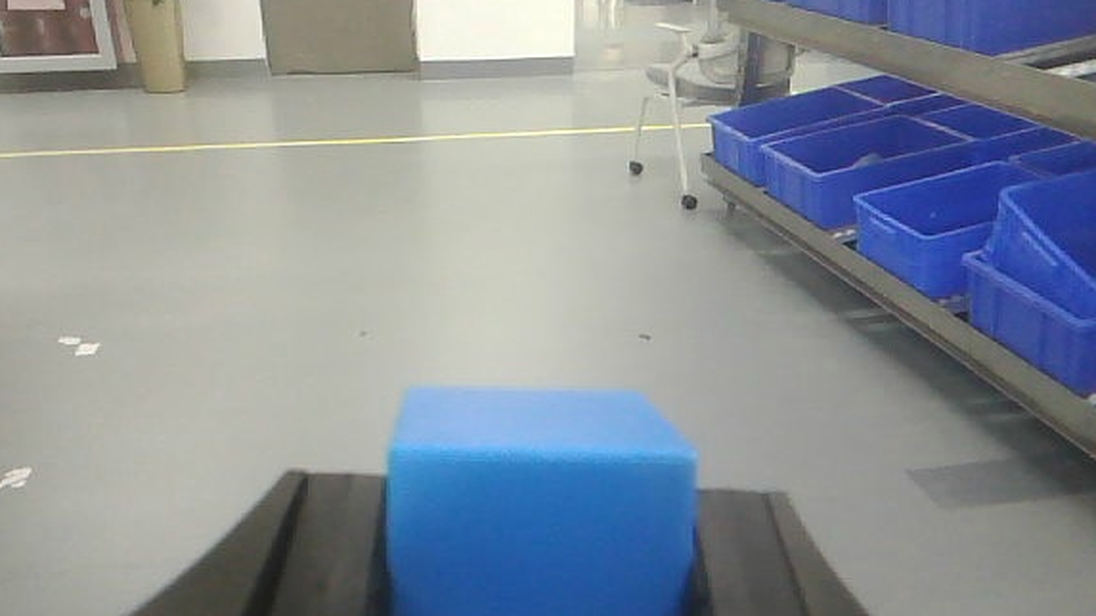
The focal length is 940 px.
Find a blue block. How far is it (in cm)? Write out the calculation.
Position in the image: (542, 504)
Endpoints: (389, 563), (691, 563)
Apparent size = 691 − 389 = 302 px
Real size ≈ 3.3 cm
Depth = focal length × real size ÷ apparent size = 940 × 3.3 ÷ 302 = 10.3 cm
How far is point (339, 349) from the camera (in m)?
2.323
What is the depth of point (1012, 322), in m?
1.807
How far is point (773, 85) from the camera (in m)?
3.090
